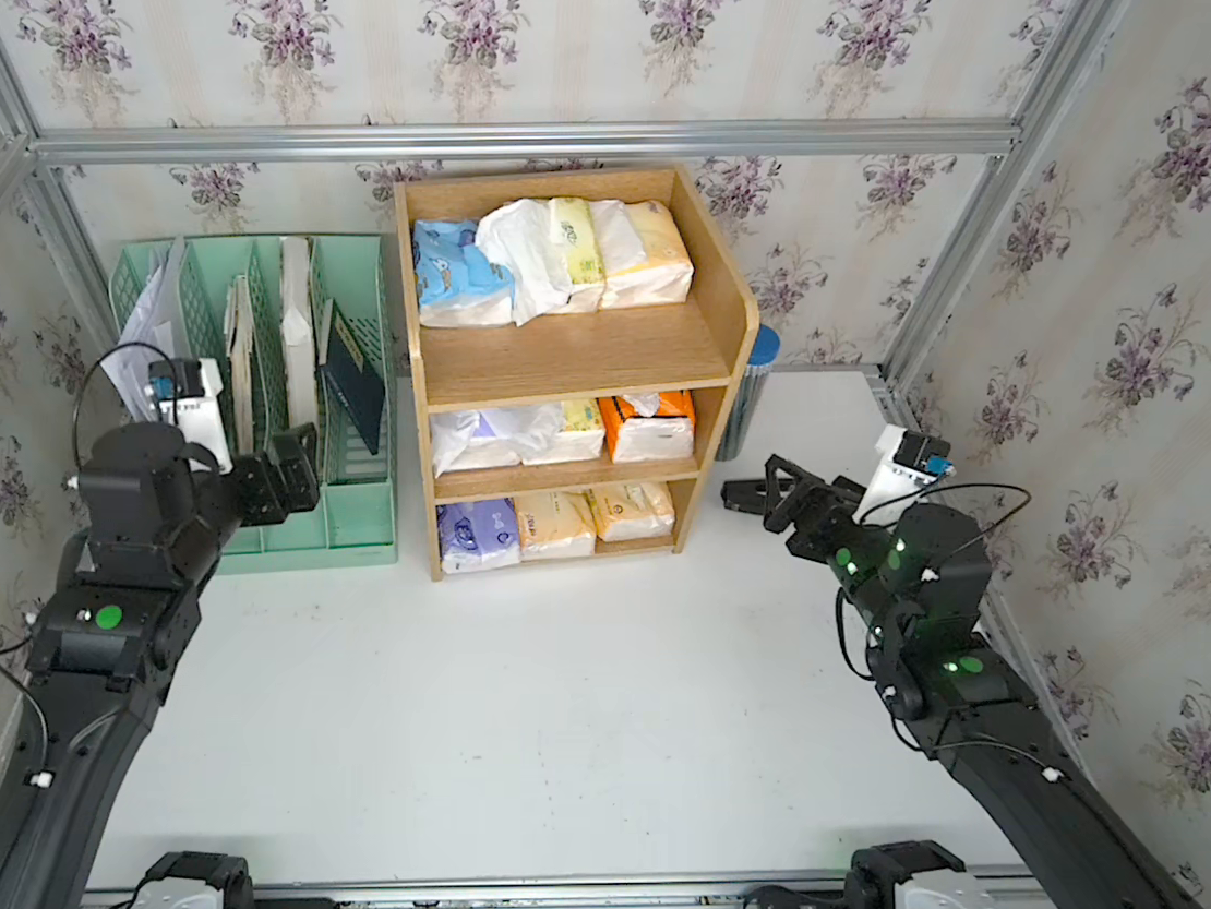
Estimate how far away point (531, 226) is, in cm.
80.0
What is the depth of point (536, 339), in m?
0.815
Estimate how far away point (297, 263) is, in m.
0.971
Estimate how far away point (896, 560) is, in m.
0.602
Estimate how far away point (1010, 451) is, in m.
1.042
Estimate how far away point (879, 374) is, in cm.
126.7
